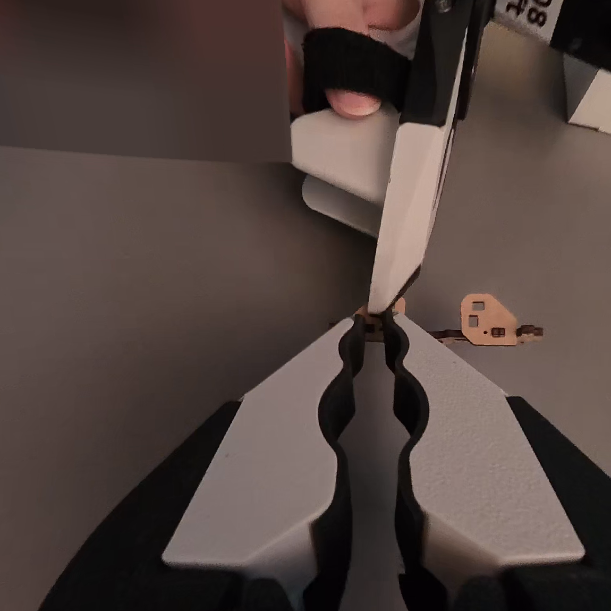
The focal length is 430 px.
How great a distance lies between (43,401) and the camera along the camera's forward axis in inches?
6.52

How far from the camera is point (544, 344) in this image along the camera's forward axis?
0.555 ft

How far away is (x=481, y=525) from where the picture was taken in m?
0.061

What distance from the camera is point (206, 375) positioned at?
0.168 meters

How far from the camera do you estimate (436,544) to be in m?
0.062

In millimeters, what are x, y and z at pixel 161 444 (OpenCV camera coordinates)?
(-47, 50, 155)

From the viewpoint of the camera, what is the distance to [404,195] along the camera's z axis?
0.476 feet

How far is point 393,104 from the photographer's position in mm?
159

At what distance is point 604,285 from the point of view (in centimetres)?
18.4

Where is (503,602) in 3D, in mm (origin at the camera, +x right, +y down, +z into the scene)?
(27, 40, 50)

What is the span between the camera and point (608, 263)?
0.190 meters

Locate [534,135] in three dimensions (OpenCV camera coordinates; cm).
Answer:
(13.4, -9.6, 23.8)
